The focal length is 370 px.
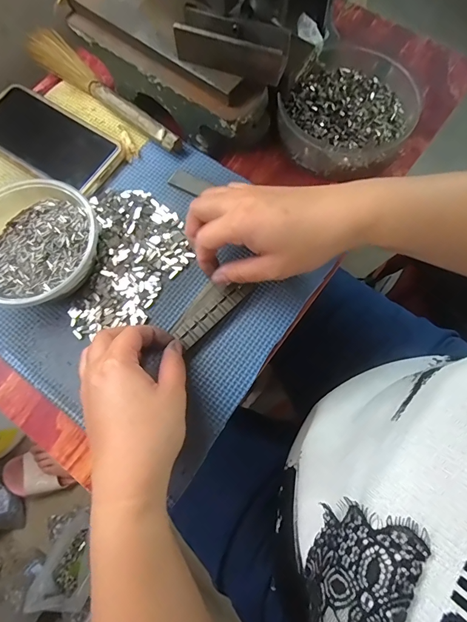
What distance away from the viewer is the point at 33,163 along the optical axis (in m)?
0.368

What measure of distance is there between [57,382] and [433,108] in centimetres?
48.1

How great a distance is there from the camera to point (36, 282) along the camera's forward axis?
317 millimetres

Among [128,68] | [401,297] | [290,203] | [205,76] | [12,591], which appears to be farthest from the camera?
[12,591]

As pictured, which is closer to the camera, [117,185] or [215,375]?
[215,375]

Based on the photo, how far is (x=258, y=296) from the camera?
0.336m

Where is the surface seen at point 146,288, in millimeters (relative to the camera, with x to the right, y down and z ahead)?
(-79, -21, 335)

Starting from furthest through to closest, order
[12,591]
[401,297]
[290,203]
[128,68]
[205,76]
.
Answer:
[12,591] > [401,297] > [128,68] > [205,76] > [290,203]

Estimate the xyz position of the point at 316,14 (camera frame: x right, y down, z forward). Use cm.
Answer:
(8.8, -31.2, 38.8)

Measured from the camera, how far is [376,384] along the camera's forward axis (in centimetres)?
37.5

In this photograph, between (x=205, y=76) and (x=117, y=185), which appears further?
(x=117, y=185)

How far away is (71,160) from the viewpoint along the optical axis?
372mm

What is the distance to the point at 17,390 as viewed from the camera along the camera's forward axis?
1.080 feet

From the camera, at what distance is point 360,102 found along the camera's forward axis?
389 mm

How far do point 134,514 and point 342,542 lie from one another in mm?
116

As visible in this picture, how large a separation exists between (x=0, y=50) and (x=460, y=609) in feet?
2.354

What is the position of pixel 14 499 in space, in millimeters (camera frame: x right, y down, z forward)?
(-506, 436, 852)

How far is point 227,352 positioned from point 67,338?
145mm

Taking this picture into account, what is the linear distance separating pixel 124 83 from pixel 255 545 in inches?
20.02

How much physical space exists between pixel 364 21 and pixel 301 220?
368 millimetres

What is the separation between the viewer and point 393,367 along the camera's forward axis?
1.323 ft

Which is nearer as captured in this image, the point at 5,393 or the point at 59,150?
the point at 5,393

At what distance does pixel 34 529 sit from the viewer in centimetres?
88.2
